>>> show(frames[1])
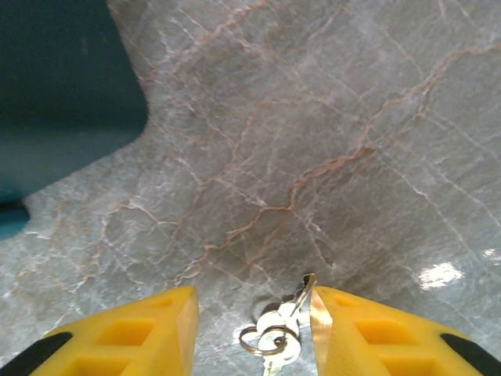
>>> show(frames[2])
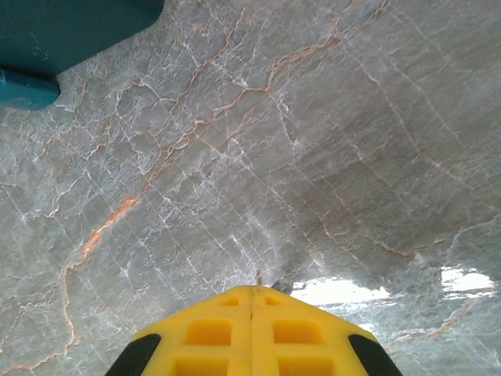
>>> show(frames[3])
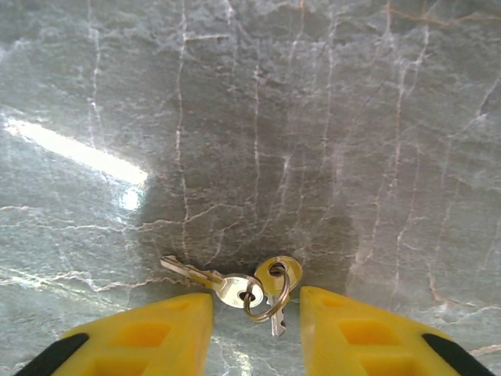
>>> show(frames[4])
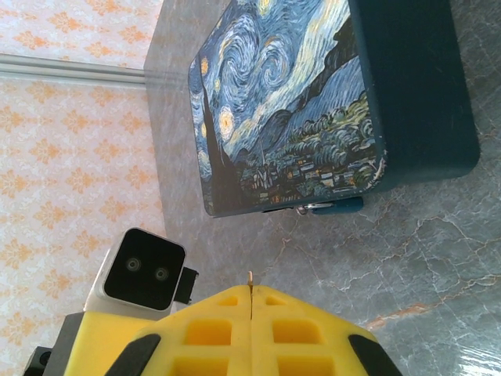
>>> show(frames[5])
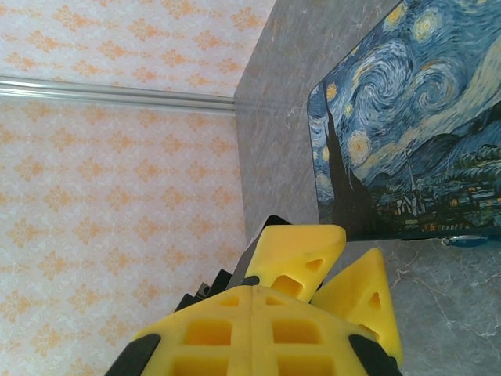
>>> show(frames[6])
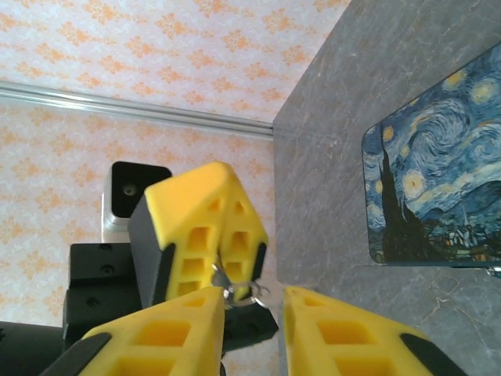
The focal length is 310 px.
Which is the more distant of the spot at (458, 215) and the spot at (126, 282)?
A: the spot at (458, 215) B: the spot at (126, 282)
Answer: A
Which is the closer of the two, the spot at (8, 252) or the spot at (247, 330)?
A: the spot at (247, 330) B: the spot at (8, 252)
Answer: A
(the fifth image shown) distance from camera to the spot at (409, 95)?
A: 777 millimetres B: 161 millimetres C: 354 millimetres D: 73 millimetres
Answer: B
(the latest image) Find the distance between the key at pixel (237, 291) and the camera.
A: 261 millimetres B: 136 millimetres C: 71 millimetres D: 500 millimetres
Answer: B
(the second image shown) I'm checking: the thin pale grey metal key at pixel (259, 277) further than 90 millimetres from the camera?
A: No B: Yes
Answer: B
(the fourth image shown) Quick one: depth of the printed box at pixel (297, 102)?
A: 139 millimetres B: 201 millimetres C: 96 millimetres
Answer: A
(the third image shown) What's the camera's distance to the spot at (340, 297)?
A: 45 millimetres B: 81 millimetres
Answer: B
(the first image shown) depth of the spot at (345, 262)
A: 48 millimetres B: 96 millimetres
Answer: B
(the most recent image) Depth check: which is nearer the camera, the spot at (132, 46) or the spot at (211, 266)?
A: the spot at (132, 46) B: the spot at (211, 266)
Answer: B
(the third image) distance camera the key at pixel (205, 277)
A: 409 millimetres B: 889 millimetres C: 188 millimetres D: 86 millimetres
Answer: D
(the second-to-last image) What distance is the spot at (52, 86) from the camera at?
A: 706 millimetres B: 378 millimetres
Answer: A
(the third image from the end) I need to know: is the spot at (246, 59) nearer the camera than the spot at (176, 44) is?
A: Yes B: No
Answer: A
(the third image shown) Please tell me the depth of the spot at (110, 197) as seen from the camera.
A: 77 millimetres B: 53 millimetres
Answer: A
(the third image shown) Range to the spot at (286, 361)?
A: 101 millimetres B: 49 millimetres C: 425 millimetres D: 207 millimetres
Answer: A
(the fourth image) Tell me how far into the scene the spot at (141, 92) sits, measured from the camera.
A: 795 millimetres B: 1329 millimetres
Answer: A
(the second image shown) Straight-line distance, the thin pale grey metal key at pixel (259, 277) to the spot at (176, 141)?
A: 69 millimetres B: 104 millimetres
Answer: A
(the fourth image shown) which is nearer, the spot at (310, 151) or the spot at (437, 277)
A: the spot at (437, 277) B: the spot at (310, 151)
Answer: B
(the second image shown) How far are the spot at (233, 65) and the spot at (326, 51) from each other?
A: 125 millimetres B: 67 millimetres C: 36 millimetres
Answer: C
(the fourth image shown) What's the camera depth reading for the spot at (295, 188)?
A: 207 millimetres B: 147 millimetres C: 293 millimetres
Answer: B
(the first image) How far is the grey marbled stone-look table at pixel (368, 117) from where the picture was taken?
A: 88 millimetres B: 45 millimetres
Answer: A
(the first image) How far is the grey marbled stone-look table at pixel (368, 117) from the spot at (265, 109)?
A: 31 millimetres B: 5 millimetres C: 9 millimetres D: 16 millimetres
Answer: A
